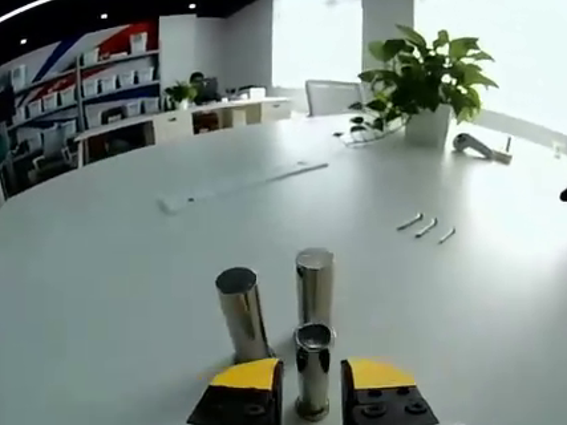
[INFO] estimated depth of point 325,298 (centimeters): 14
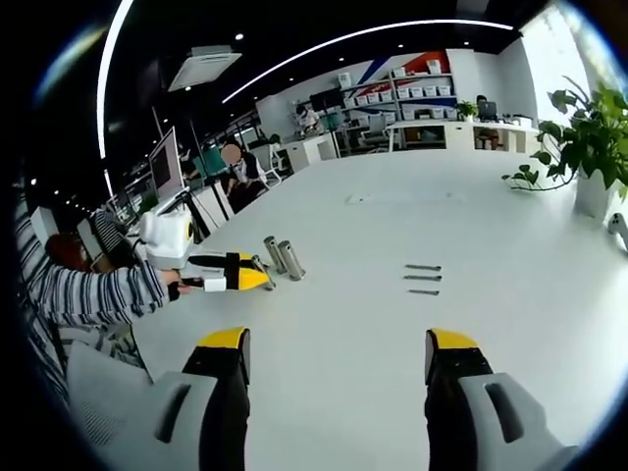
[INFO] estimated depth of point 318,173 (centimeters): 91
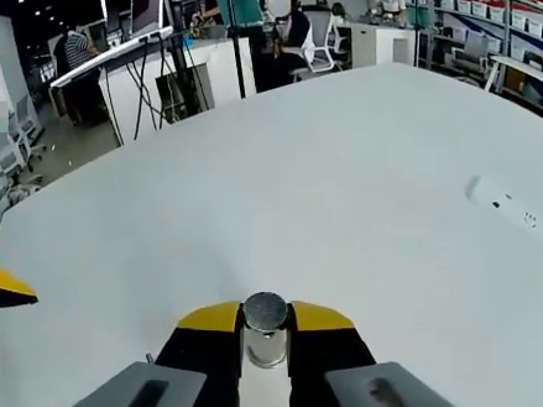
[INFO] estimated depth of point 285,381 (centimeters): 13
